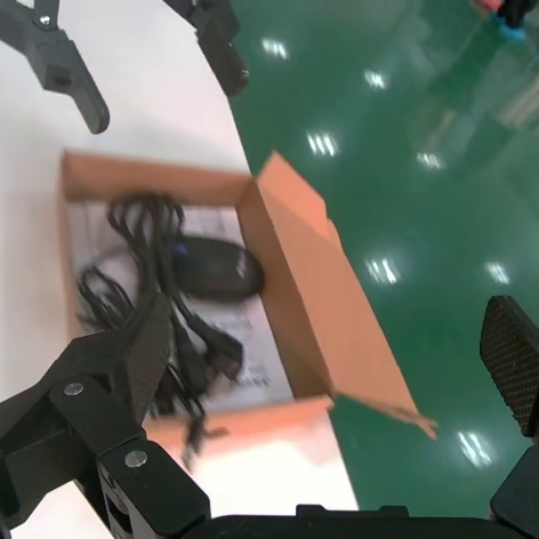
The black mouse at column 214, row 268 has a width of 7.8 centimeters.
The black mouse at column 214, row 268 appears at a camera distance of 42.4 centimeters.
